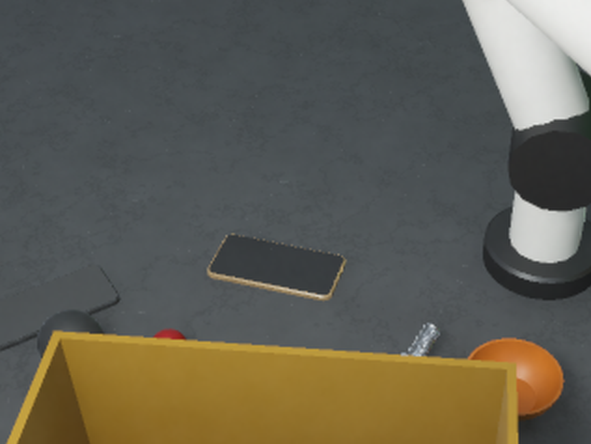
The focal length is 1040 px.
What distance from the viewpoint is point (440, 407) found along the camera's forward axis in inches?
35.90

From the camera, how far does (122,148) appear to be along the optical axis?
1399 mm

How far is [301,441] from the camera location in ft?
3.184

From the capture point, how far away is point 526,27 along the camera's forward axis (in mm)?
975

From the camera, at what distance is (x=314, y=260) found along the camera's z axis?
1.212m

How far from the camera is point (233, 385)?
36.55 inches

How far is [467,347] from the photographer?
3.646ft

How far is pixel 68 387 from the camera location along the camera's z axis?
3.096 ft

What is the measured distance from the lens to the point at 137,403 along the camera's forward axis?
96.4 centimetres
